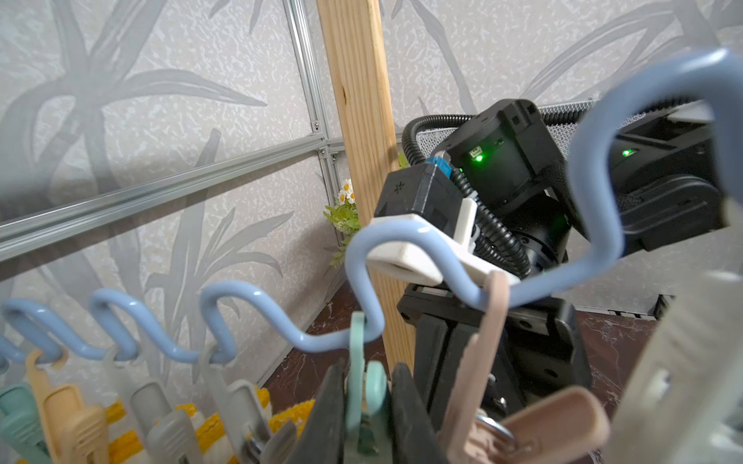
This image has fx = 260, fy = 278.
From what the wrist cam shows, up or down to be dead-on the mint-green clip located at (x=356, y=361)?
up
